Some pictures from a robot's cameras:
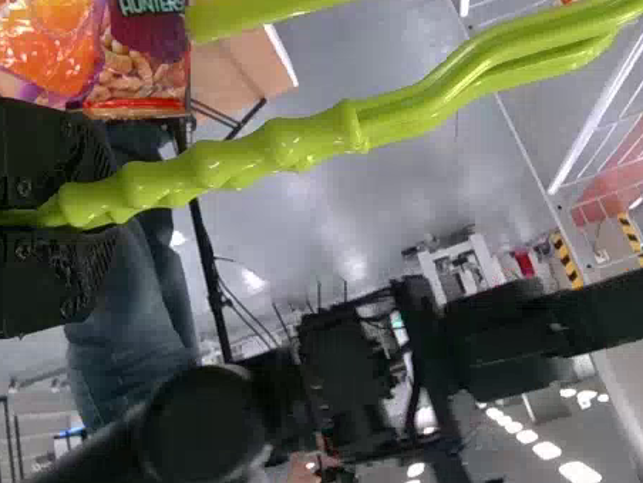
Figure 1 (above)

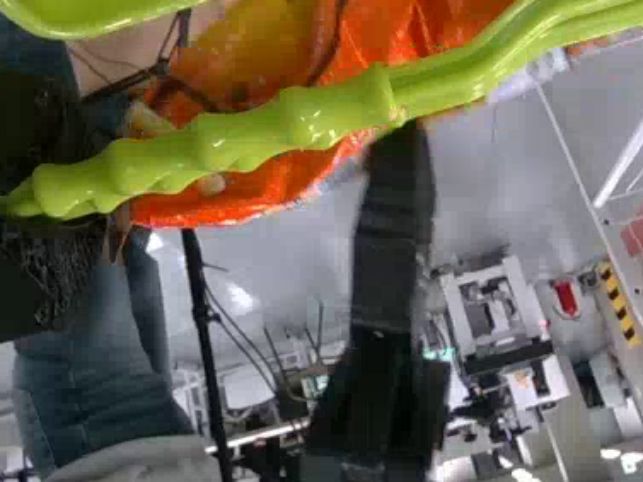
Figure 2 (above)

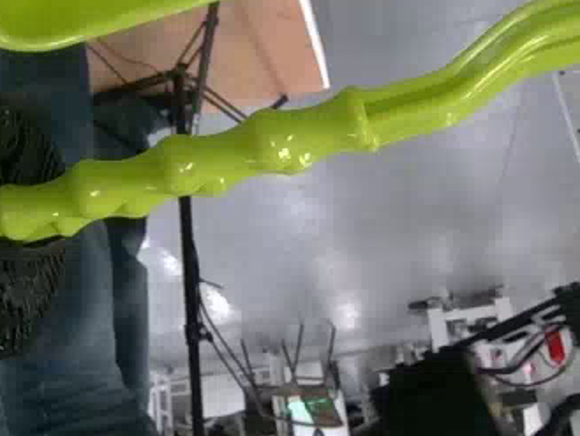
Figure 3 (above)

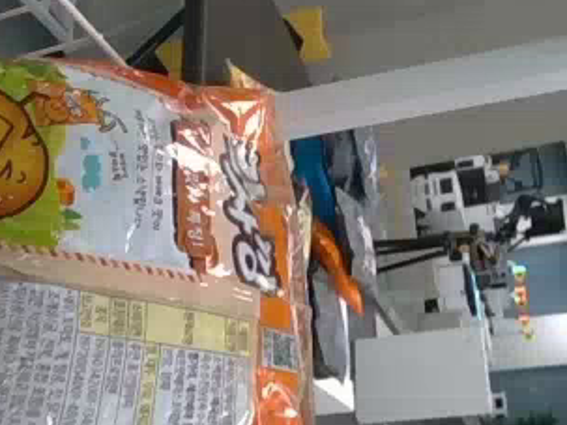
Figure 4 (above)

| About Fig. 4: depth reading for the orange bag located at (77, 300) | 19.6 cm |
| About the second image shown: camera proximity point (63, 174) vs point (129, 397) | point (63, 174) |
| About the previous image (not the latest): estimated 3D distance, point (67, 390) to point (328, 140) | 104.4 cm |
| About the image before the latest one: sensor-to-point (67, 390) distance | 108.6 cm |
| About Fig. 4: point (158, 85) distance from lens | 25.1 cm |
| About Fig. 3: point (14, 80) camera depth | 118.9 cm |
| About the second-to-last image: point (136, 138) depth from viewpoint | 163.1 cm |
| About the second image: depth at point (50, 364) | 116.5 cm |
